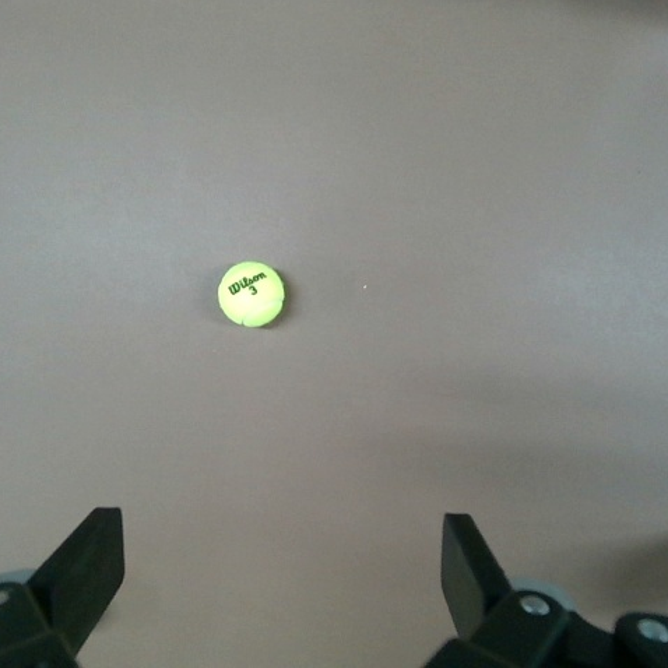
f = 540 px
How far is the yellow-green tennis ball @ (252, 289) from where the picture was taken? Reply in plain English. The distance between the lens and the yellow-green tennis ball @ (252, 289) is 54.9cm.
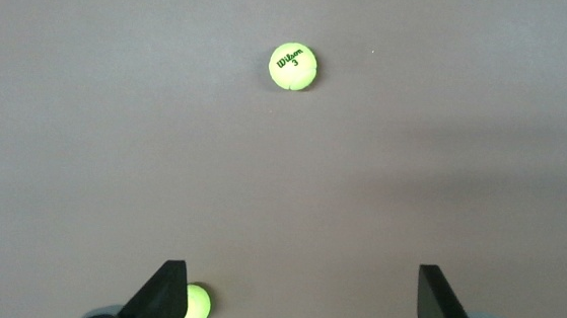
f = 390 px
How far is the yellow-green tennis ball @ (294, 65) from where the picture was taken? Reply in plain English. The distance between the lens and the yellow-green tennis ball @ (294, 65) is 55.0cm.
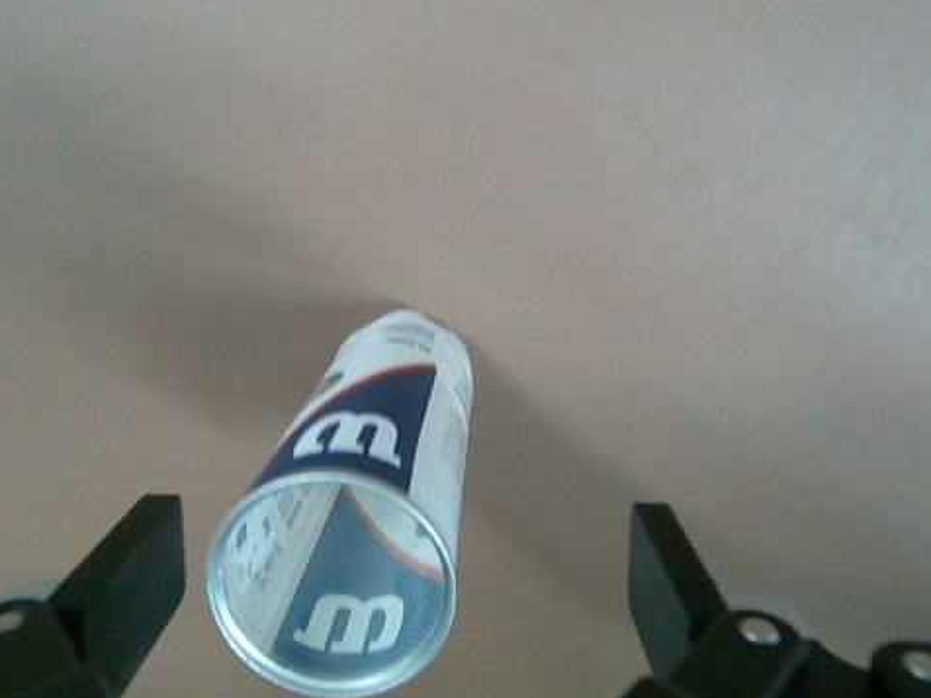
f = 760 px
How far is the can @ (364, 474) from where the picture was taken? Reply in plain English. The distance between the lens and the can @ (364, 474) is 24.4cm.
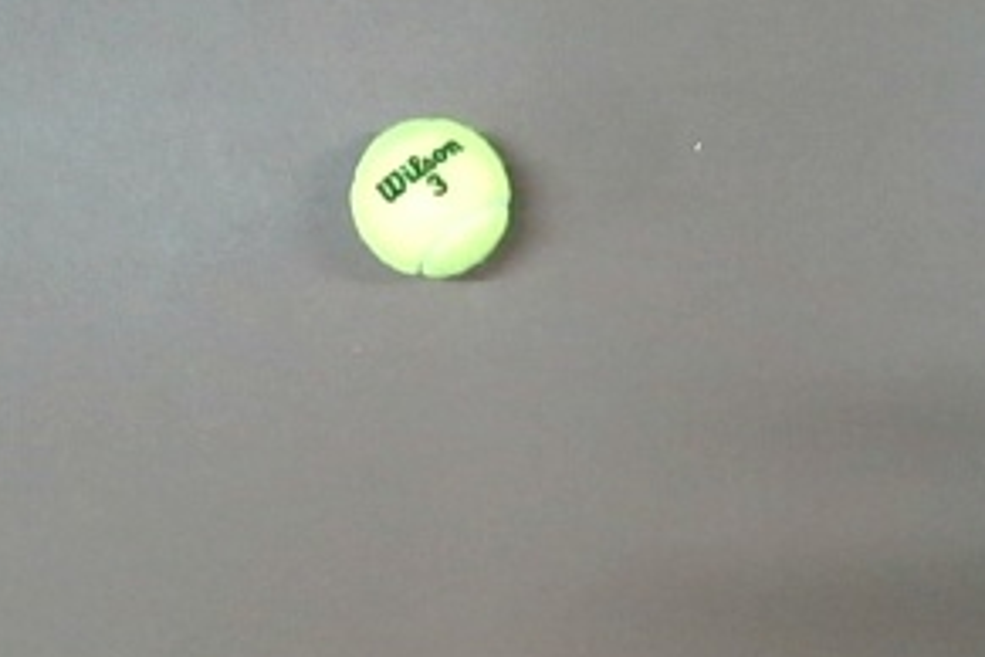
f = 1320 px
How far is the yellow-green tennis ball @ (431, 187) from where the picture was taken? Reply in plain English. The distance between the lens and the yellow-green tennis ball @ (431, 187) is 54.9cm.
